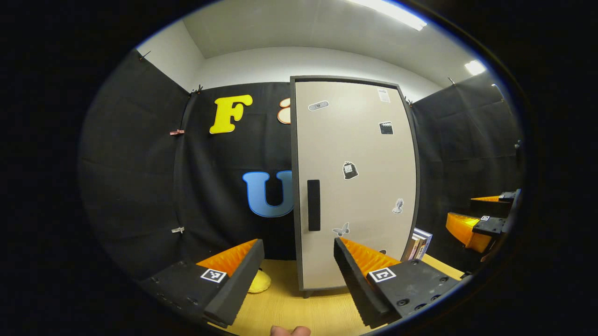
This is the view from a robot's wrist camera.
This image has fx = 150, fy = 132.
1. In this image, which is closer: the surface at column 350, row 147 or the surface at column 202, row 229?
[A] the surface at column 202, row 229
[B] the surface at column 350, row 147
[B] the surface at column 350, row 147
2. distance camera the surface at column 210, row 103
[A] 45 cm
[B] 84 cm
[B] 84 cm
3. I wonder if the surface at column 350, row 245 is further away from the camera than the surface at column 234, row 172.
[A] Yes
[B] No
[B] No
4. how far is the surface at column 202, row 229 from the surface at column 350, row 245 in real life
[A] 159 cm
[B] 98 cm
[B] 98 cm
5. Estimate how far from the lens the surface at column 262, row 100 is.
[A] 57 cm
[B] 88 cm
[B] 88 cm
